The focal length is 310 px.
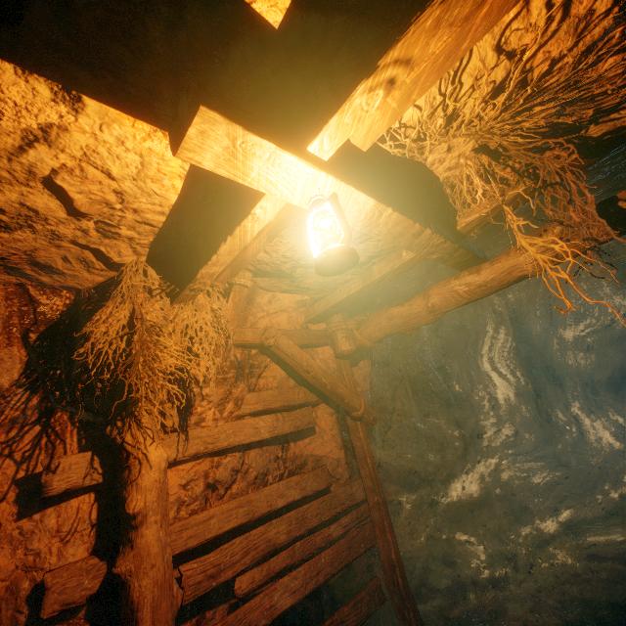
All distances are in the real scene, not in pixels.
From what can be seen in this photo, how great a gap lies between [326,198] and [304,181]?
0.15 meters

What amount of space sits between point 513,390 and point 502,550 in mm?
6038

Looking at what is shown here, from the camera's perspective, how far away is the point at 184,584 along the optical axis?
8.12ft

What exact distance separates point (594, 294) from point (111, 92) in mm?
13063

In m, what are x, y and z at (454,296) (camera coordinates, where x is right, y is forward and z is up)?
(1.55, 3.43, 0.18)

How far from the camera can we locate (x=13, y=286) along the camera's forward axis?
259cm

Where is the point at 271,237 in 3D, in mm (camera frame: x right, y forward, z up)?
(-328, 2467, 597)

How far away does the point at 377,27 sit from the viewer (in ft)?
4.23

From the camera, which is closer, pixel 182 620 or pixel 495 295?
pixel 182 620

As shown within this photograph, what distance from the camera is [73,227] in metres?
2.17

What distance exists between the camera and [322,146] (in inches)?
62.1

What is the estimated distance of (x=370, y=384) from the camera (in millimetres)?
5113

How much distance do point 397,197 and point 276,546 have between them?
3.51 meters

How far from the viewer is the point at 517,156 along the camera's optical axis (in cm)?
224

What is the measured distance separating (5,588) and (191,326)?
205 cm

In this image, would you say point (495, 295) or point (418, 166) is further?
point (495, 295)

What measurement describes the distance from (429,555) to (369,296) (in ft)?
14.2

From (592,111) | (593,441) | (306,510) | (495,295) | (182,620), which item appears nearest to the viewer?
(592,111)

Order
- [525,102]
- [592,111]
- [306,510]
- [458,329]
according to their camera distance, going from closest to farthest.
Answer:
[525,102], [592,111], [306,510], [458,329]

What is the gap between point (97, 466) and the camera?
7.90 ft

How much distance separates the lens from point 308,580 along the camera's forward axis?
313 cm

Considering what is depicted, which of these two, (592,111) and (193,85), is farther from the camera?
(592,111)

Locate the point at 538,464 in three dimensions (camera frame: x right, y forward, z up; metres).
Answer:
(7.26, 10.08, -4.87)
